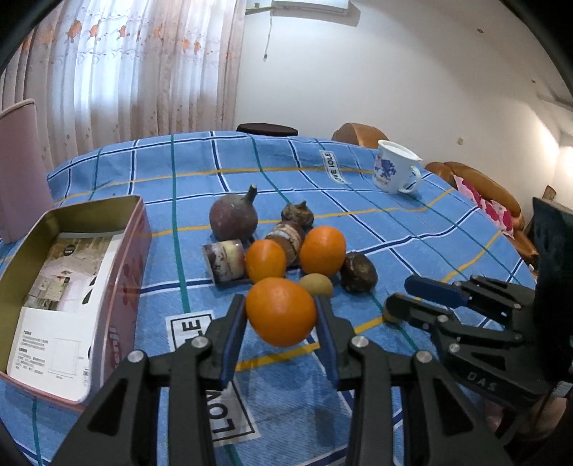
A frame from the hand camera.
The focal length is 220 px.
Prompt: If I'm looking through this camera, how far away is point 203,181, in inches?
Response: 12.7 inches

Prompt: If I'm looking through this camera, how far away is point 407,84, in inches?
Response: 67.3 inches

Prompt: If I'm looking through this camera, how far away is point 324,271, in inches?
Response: 7.0 inches

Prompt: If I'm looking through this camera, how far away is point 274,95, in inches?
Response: 80.5 inches

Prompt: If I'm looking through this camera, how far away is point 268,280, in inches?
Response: 4.5 inches

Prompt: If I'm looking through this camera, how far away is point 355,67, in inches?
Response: 67.5 inches

